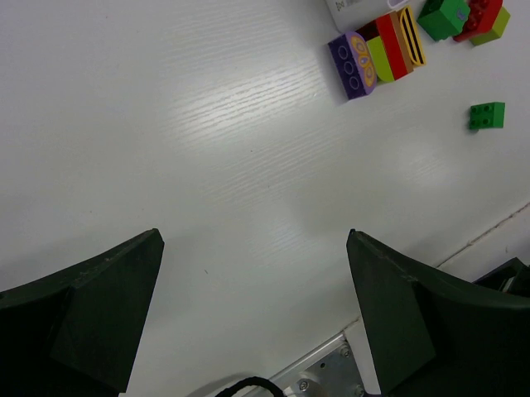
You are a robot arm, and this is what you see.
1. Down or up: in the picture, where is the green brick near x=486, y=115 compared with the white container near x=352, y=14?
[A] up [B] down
B
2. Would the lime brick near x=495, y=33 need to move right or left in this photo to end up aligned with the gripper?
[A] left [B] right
A
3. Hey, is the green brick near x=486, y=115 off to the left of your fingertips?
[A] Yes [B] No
B
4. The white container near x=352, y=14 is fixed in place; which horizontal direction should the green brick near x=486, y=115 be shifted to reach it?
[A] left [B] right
A
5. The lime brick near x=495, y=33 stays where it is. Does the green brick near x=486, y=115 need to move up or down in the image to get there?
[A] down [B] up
B
